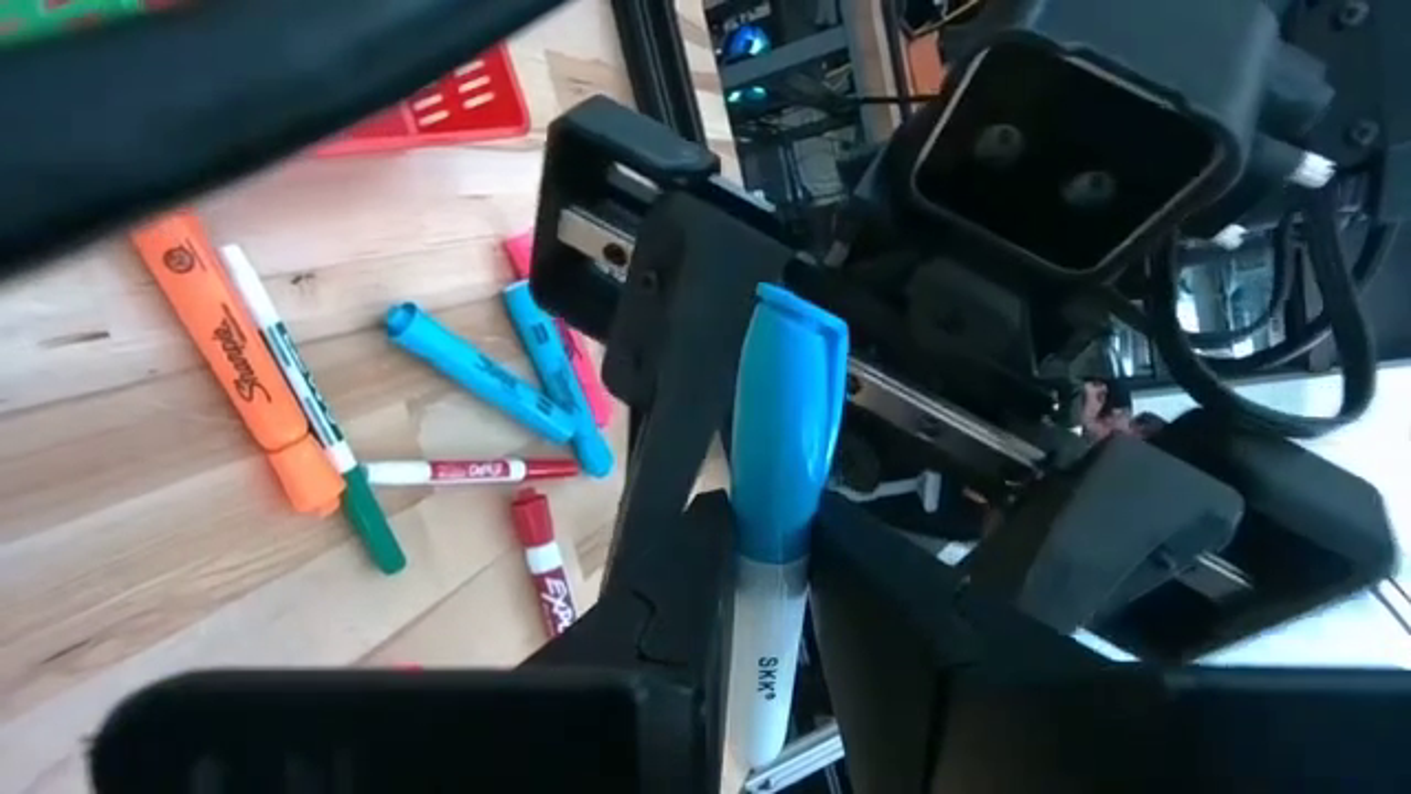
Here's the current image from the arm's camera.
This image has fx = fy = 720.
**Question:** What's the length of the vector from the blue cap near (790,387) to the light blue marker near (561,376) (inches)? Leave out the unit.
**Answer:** 12.3

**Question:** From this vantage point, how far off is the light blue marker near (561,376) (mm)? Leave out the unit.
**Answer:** 388

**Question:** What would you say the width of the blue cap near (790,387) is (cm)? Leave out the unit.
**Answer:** 1.3

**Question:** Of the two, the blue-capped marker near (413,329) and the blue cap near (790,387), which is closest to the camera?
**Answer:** blue cap

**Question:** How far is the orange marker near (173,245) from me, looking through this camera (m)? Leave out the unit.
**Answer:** 0.222

